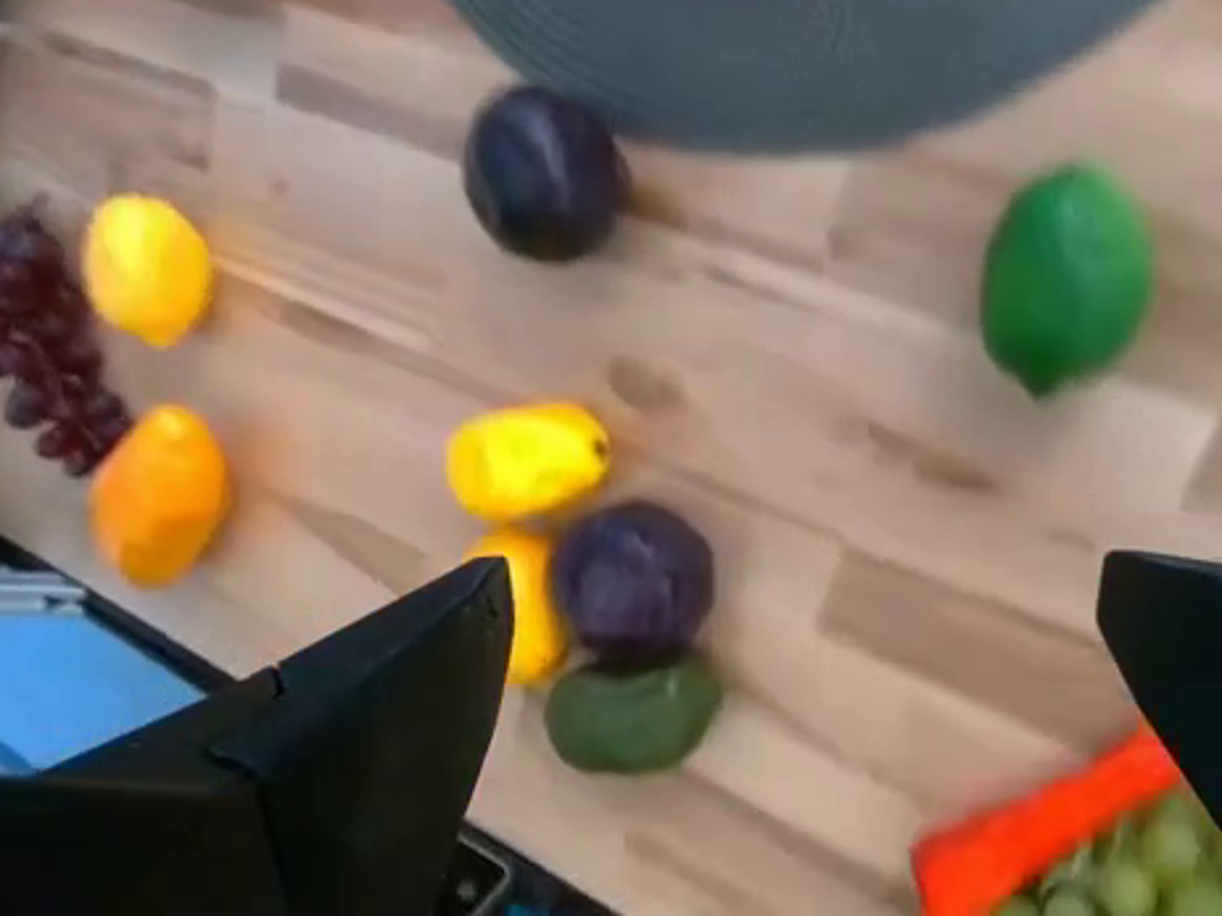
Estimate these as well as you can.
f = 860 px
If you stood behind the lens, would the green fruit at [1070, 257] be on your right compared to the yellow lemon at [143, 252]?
yes
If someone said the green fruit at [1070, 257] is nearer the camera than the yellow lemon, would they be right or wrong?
right
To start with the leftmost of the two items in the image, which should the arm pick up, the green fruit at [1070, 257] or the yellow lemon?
the yellow lemon
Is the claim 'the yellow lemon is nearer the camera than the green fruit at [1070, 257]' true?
no
